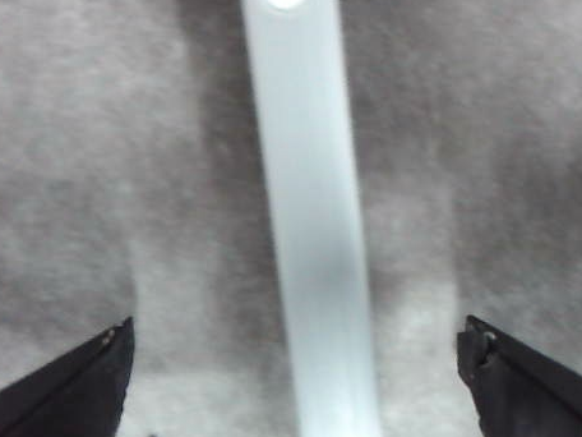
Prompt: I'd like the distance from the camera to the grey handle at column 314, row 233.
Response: 123 mm

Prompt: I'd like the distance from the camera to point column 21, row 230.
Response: 135 mm

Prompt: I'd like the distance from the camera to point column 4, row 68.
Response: 134 mm

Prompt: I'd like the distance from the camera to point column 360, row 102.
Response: 135 mm

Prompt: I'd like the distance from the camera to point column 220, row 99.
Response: 135 mm

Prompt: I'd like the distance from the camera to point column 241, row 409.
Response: 138 mm

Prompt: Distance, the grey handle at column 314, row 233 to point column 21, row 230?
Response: 69 mm

